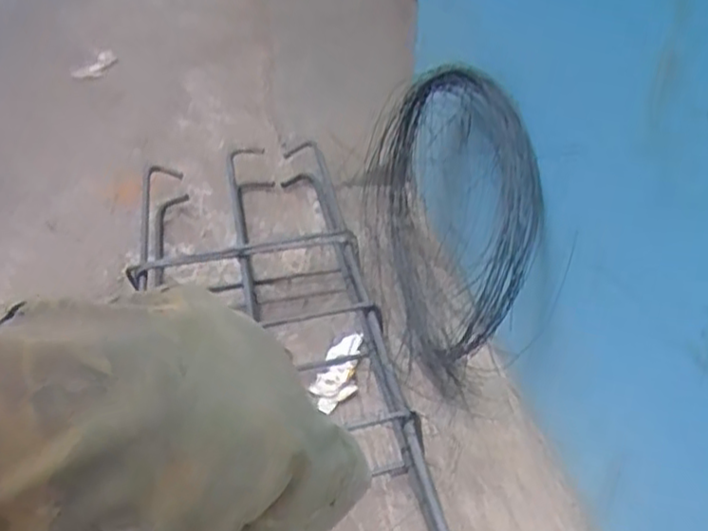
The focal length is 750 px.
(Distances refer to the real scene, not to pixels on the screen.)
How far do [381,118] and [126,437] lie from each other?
0.57 metres

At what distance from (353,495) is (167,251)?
23.14 inches

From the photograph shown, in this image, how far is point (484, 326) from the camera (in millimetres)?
647

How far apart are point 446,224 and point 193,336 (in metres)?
0.51

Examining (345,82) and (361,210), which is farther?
(345,82)

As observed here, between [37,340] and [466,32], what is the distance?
0.46m

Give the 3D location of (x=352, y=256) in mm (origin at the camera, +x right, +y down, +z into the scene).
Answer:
(-2, -10, 801)

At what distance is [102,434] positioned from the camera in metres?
0.29

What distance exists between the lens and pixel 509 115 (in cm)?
60.9

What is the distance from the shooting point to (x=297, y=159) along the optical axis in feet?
3.33

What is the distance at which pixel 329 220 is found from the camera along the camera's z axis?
94.7 cm

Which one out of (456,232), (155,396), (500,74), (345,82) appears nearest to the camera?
(155,396)

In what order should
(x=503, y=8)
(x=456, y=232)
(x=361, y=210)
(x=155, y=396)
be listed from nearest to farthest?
(x=155, y=396) < (x=503, y=8) < (x=456, y=232) < (x=361, y=210)

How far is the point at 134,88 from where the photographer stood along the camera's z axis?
1.33m

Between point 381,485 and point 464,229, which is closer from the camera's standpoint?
point 381,485

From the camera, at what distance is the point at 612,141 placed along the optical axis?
20.21 inches

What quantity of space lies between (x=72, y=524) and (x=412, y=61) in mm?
651

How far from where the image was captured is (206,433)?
296mm

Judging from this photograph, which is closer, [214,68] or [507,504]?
[507,504]

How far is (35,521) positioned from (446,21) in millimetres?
569

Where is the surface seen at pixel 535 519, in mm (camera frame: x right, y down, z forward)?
(149, 209, 617)

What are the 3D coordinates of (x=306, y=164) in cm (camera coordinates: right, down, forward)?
(-6.3, -13.3, 98.5)

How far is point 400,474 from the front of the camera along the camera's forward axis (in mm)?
644
